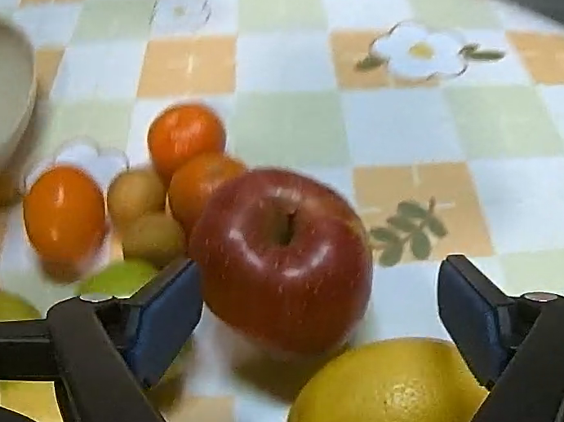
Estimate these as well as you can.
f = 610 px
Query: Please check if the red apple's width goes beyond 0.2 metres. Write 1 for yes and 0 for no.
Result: 0
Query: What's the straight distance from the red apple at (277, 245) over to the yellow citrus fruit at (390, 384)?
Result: I'd say 0.060 metres.
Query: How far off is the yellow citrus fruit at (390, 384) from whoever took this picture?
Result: Its depth is about 0.159 metres.
